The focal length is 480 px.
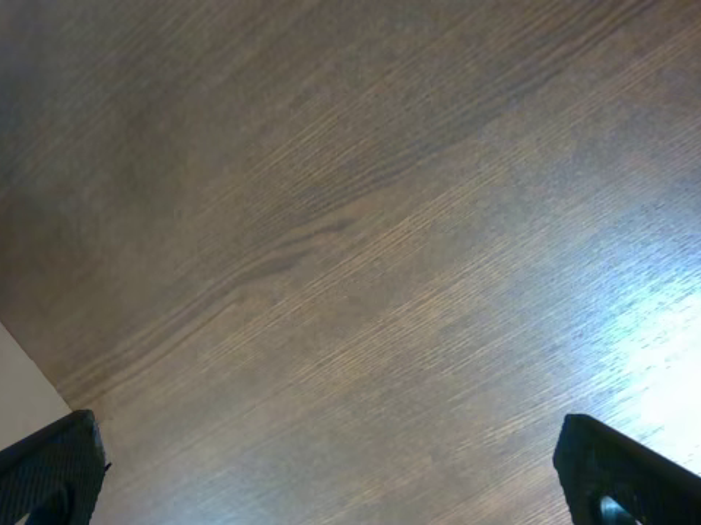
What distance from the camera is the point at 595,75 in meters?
0.304

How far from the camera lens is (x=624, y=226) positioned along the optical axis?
31.5 cm

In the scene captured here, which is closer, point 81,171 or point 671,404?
point 671,404

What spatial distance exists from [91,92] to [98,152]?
0.044 m

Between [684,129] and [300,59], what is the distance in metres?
0.251

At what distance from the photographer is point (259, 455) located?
0.368m

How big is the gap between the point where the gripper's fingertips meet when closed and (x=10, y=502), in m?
0.054

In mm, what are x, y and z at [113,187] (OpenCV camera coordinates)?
(-179, -57, 350)

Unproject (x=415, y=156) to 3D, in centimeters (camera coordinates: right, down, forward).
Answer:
(4.4, -7.2, 32.3)

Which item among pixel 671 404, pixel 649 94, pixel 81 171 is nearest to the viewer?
pixel 649 94

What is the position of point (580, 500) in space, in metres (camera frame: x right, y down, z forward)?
(0.042, 0.044, 0.088)

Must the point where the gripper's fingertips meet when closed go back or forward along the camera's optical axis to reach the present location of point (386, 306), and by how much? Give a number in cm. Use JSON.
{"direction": "forward", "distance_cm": 24.5}

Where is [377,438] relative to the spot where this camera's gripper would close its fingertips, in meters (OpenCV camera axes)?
(0.024, 0.097, 0.260)

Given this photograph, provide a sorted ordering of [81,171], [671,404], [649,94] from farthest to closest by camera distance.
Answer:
[81,171] > [671,404] > [649,94]

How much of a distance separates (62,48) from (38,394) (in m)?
0.267

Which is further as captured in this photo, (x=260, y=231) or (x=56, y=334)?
(x=56, y=334)

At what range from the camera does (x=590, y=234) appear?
31.8 cm

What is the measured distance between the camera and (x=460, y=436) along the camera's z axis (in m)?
0.348

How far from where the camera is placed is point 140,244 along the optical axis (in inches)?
13.94

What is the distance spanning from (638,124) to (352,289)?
21.4 cm

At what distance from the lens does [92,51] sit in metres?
0.337

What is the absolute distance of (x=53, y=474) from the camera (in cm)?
7.6

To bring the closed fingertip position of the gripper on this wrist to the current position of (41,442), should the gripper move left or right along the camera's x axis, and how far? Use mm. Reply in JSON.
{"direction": "left", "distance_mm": 46}

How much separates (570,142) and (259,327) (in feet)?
0.819

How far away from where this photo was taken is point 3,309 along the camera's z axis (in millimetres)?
375

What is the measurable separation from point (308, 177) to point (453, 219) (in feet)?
0.342

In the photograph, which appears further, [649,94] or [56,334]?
[56,334]
